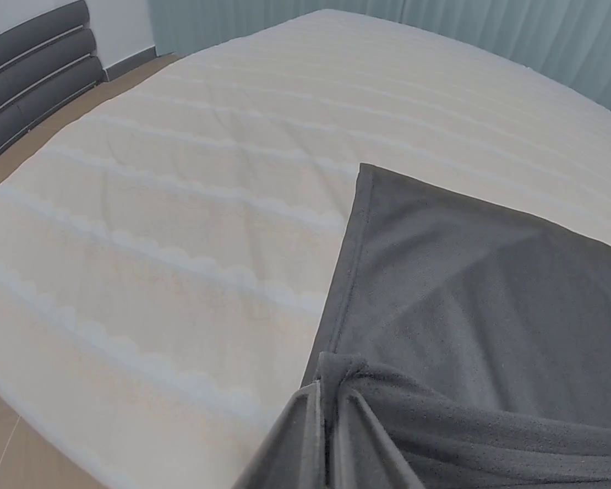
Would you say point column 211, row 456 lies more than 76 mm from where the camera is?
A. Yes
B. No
A
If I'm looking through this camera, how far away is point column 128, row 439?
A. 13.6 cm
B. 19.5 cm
A
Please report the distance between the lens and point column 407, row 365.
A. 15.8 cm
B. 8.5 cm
A
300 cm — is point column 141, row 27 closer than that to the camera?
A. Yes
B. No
A
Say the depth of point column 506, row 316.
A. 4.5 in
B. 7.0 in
B
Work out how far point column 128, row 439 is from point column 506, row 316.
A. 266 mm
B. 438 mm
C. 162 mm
A
